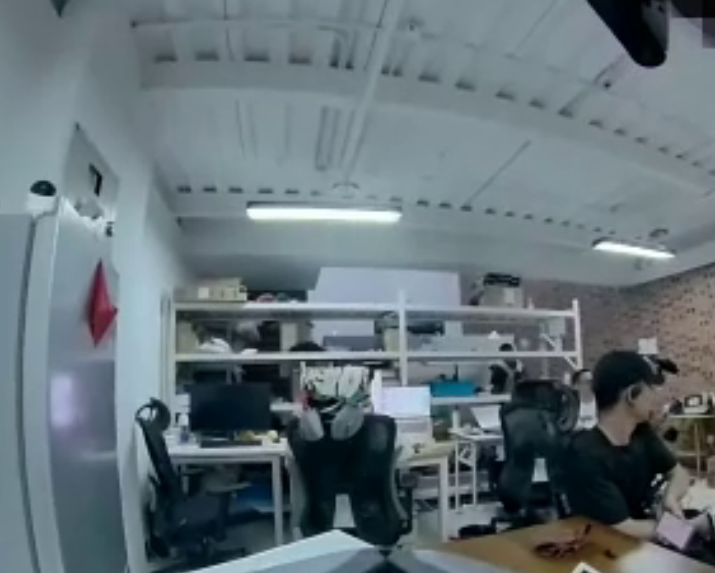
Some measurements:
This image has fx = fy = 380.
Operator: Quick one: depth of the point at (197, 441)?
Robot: The point at (197, 441) has a depth from the camera of 255 centimetres.
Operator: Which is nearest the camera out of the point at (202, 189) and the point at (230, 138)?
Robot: Of the point at (202, 189) and the point at (230, 138), nearest the camera position is the point at (230, 138).
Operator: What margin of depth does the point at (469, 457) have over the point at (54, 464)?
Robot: Subtracting the depth of the point at (54, 464) from that of the point at (469, 457) gives 236 centimetres.
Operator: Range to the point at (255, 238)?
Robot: From the viewpoint of this photo, the point at (255, 238) is 369 centimetres away.
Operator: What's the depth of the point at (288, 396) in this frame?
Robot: The distance between the lens and the point at (288, 396) is 330 centimetres.
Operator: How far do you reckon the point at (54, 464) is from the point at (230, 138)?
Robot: The point at (230, 138) lies at a distance from the point at (54, 464) of about 263 centimetres.
